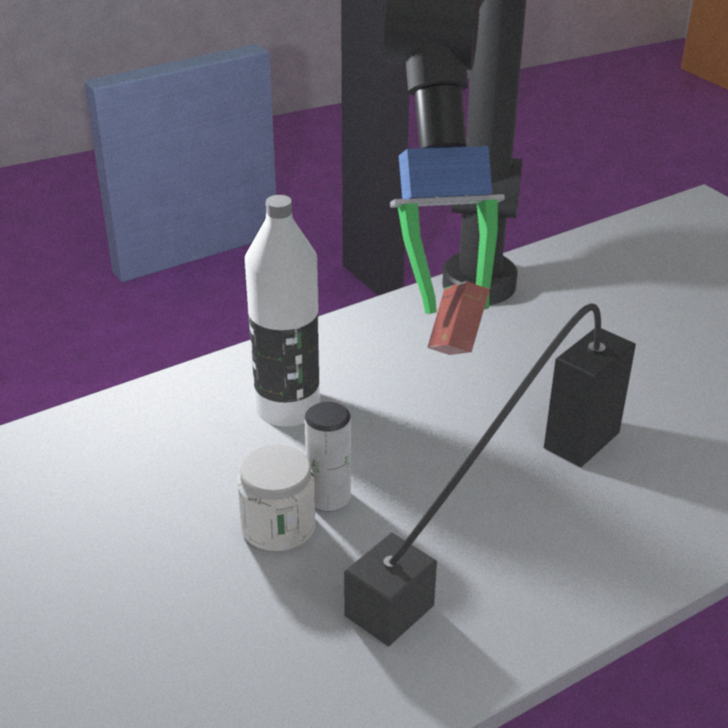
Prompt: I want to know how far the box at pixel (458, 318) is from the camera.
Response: around 4 feet

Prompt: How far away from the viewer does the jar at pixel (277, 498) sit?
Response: around 4 feet

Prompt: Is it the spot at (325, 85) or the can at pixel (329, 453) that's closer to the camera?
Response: the can at pixel (329, 453)

